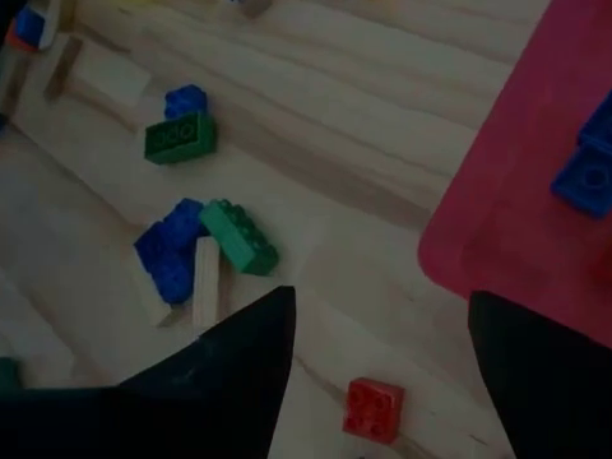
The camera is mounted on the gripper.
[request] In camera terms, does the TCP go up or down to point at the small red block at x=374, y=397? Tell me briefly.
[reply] Down, in the image.
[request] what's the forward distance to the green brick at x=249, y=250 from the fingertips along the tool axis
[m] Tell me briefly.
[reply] Still 0.180 m.
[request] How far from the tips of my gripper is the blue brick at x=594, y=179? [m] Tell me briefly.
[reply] Looks like 0.186 m.
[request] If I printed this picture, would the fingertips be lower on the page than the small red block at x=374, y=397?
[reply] No.
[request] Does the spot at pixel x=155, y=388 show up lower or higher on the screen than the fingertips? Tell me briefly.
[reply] The spot at pixel x=155, y=388 is lower in the photo.
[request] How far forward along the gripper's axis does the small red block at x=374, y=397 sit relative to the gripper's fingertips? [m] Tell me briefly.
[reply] 0.112 m.
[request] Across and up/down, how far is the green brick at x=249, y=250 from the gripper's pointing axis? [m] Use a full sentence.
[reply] Move the gripper 0.082 m to the left and 0.063 m down.
